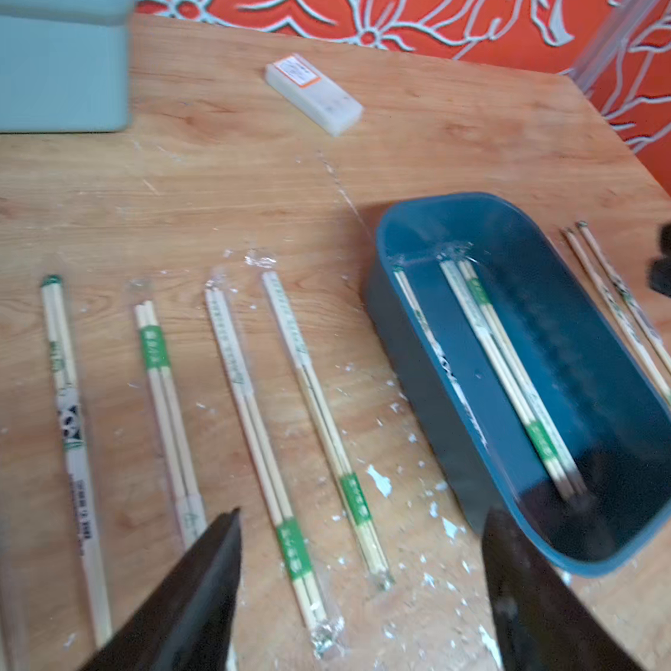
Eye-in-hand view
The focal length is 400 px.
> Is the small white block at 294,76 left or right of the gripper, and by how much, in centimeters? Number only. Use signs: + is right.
-6.5
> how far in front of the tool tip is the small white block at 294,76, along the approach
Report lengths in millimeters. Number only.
408
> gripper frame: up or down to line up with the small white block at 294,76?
up
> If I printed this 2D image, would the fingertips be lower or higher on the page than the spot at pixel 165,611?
higher
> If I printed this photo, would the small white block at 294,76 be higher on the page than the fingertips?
yes
